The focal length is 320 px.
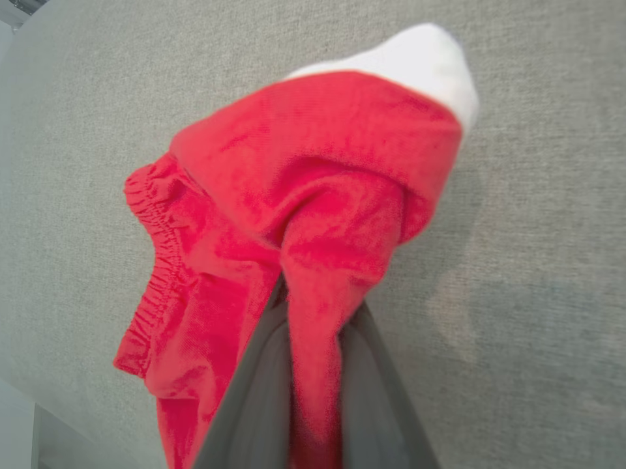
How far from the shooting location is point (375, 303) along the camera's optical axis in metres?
0.147

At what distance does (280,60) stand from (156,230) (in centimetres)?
11.9

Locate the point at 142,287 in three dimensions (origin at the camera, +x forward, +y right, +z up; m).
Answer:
(0.215, -0.117, -0.037)

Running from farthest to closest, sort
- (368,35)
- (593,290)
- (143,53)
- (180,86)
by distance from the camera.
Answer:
(143,53), (180,86), (368,35), (593,290)

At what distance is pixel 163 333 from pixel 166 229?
4.8 cm

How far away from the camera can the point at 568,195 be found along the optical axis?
4.76 inches

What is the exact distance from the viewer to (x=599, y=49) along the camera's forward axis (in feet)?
0.396

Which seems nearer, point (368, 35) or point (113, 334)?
point (368, 35)

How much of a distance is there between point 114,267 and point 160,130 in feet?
0.349

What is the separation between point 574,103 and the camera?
4.83 inches

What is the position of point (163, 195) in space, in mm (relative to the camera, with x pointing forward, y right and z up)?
(136, -65, 17)

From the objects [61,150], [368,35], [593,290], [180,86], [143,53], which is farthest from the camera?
[61,150]

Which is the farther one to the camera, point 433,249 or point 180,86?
point 180,86

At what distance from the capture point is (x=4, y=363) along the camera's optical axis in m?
0.324

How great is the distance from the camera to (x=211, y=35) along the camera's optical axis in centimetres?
21.2

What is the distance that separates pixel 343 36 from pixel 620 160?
134mm

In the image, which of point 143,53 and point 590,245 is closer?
point 590,245

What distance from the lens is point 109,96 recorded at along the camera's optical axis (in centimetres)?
25.7

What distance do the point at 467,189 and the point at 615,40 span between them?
78mm

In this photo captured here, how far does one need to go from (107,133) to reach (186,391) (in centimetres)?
21.9

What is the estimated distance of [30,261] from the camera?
0.955 feet

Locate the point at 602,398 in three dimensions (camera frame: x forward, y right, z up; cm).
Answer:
(11.2, 10.3, -5.8)

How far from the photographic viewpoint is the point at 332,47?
6.69 inches
